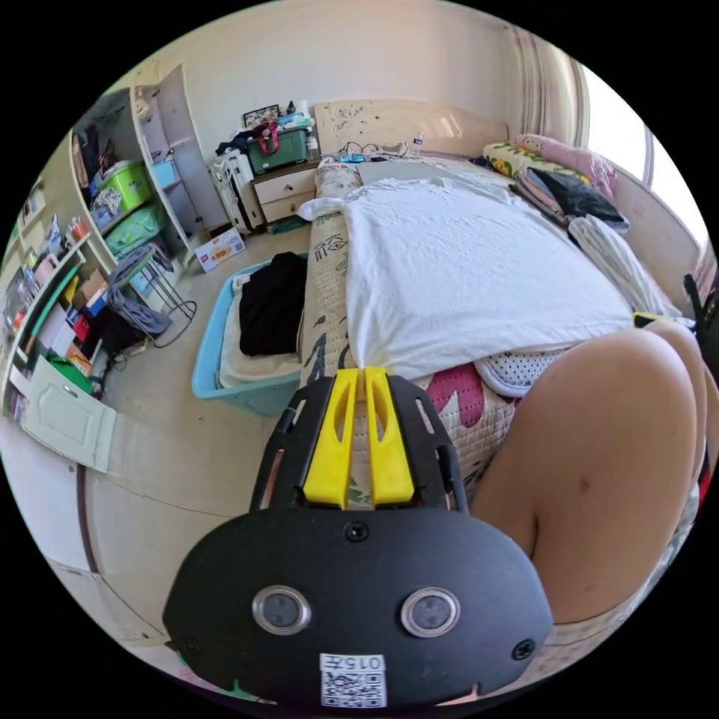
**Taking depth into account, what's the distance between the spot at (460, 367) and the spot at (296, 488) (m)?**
0.20 m.

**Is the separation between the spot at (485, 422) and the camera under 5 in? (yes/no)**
No.

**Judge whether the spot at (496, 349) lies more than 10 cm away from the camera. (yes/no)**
Yes.

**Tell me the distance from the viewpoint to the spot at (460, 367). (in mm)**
212 mm.

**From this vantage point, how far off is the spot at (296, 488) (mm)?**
62 mm.

